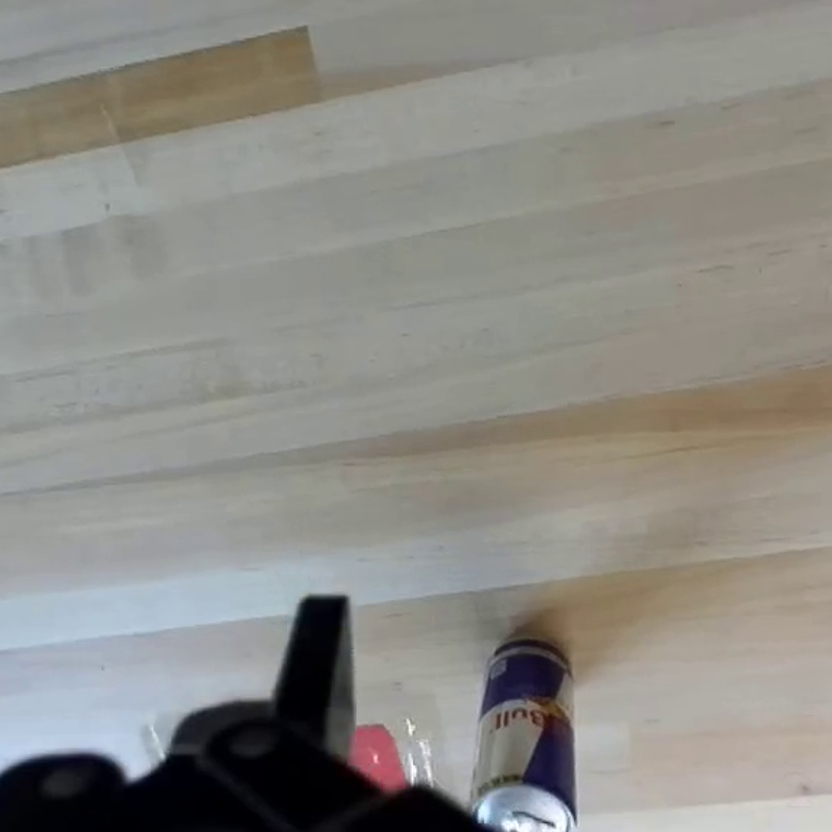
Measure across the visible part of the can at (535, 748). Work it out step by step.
Actual span: about 4.9 cm
Endpoints: (477, 750), (573, 747)
Span in the image = sqrt((573 - 477)^2 + (750 - 747)^2) = 96 px
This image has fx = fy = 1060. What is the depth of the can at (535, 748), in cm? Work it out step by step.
Distance = focal length * actual span / span in the image = 1060 * 4.9 / 96 = 54.1 cm
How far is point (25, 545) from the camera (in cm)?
62.6
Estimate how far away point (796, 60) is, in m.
0.477
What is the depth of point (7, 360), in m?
0.581
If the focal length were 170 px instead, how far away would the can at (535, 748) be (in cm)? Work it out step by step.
Distance = focal length * actual span / span in the image = 170 * 4.9 / 96 = 8.7 cm
